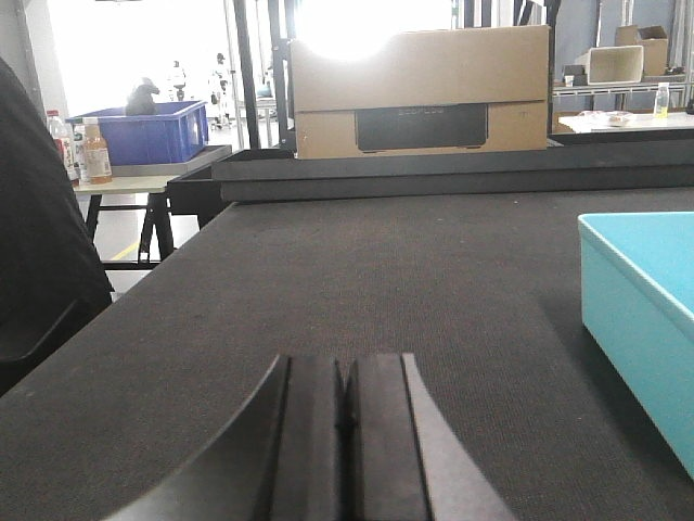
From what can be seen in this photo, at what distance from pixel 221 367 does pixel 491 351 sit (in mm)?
219

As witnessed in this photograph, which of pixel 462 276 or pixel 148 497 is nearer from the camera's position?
pixel 148 497

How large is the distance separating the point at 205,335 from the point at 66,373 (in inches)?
4.56

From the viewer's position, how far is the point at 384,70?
958mm

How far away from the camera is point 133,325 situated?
1.748 feet

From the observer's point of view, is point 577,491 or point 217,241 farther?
point 217,241

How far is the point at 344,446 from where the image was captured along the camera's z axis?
0.269ft

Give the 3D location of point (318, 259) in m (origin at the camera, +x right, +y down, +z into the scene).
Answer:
(-0.021, 0.028, 0.673)

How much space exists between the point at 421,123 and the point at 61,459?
811mm

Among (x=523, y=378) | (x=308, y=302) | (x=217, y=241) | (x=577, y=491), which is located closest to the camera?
(x=577, y=491)

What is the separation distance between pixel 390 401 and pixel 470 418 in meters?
0.293

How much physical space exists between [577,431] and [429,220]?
505 mm

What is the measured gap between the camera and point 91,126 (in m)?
1.167

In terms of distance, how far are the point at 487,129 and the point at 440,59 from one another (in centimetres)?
15.8

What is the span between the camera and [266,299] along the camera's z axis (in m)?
0.567

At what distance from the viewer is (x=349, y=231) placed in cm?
77.9

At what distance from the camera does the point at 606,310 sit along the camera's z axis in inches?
16.42

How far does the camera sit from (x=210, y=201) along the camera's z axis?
3.885 feet

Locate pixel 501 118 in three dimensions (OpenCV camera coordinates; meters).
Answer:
(0.312, -0.222, 1.007)

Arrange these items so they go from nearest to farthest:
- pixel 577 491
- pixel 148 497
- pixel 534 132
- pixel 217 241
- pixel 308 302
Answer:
pixel 148 497 < pixel 577 491 < pixel 308 302 < pixel 217 241 < pixel 534 132

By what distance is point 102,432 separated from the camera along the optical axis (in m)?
0.368

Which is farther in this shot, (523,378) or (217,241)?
(217,241)

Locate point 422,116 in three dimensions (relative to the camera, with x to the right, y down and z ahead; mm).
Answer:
(162, -223, 990)
